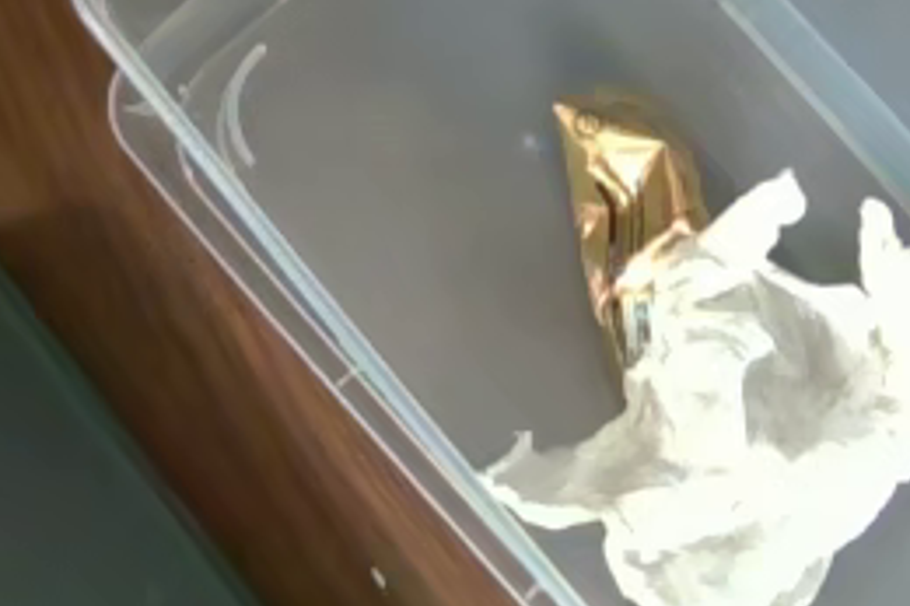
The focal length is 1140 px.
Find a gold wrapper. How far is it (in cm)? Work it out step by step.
Position in the image: (631, 169)
Edges: (577, 238), (704, 212)
Apparent size = √((704 - 577)² + (238 - 212)²) = 130 px
Actual size ≈ 3.9 cm
Depth = focal length · actual size / apparent size = 1140 · 3.9 / 130 = 34.2 cm
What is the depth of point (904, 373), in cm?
33.2
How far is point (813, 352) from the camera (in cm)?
33.0
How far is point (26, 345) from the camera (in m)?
0.343
